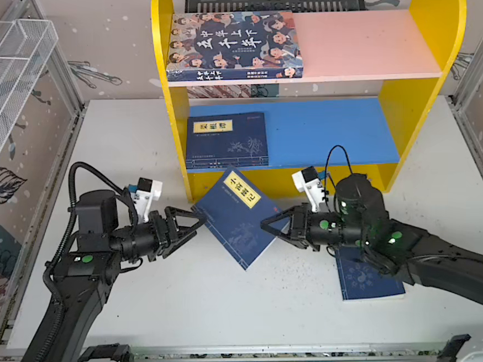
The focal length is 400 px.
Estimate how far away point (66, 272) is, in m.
0.581
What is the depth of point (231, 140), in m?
0.924
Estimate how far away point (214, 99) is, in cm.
124.9
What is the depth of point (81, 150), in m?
1.126
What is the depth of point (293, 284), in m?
0.878
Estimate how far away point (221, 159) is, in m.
0.894
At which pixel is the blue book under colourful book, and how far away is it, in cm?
(220, 141), 92.8 cm
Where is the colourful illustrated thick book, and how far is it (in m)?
(205, 45), 0.723 m
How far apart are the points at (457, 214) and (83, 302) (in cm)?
86.4
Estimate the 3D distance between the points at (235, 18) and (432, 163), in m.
0.677
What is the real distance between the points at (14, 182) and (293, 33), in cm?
74.2
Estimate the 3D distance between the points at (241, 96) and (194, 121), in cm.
32.4
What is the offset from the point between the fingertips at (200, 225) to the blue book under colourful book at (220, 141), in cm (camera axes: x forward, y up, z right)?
15.6, 16.1, 2.9
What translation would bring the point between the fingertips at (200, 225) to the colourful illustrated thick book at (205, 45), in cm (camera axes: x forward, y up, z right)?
-5.0, 33.5, 1.6
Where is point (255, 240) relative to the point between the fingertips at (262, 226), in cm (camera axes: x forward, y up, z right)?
-0.8, -2.4, -1.4
